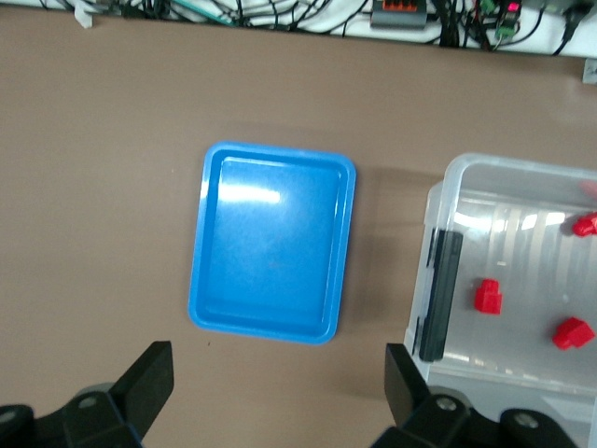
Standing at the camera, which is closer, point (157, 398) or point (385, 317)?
point (157, 398)

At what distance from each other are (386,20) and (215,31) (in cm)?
30.1

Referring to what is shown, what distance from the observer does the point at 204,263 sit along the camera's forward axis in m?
0.648

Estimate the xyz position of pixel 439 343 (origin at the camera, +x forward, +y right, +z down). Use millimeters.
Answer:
(480, 184, 153)

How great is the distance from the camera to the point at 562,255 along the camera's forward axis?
2.077 feet

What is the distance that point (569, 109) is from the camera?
625 millimetres

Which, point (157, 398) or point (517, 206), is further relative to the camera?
point (517, 206)

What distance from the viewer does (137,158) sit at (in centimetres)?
65.9

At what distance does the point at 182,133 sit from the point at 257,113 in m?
0.143

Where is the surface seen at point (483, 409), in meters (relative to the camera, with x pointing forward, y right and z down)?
(0.589, 0.299, 0.298)

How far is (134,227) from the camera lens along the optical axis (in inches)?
26.13

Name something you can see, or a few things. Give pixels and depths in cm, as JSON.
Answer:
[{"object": "empty blue tray", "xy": [271, 243], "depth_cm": 65.4}]

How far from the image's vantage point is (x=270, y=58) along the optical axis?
2.112ft

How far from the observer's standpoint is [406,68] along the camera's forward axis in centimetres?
63.5

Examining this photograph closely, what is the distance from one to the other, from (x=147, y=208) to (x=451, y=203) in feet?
1.690

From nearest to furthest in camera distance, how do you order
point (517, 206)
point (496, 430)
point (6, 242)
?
point (496, 430) → point (517, 206) → point (6, 242)

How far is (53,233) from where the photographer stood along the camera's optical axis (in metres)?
0.670

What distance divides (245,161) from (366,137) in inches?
8.62
